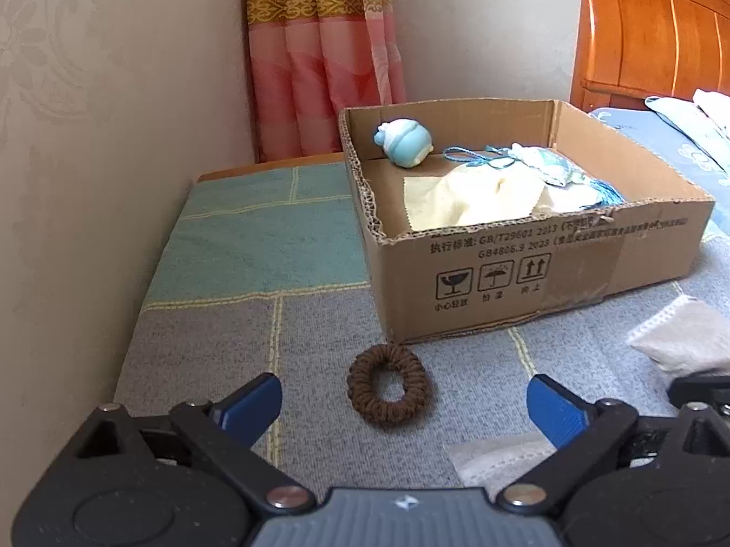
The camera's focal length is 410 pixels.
Which direction should the brown scrunchie at (x=390, y=357) be pushed, away from the camera or toward the camera, so it ends up the same distance from the lens as the blue plush toy at (x=406, y=140)?
A) away from the camera
B) toward the camera
A)
Moving at the same steady speed straight from the camera, which could the gripper reach last, the brown scrunchie at (x=390, y=357) or the blue plush toy at (x=406, y=140)?
A) the blue plush toy
B) the brown scrunchie
A)
